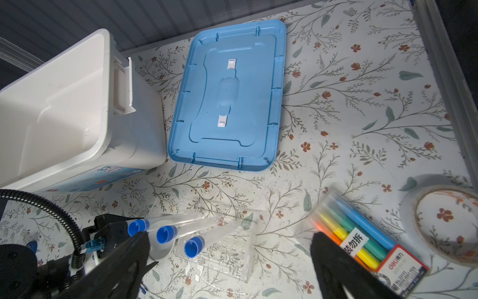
Q1. Tap the highlighter pack at column 334, row 218 on its left side, camera view. Does the highlighter pack at column 334, row 218 end up farther or closer, relative to the blue lid at column 226, row 119?
A1. farther

Q2. Viewing this image upside down (turned, not mirrored), which side of the highlighter pack at column 334, row 218 is the blue lid at column 226, row 119 on, right or left?
A2. right

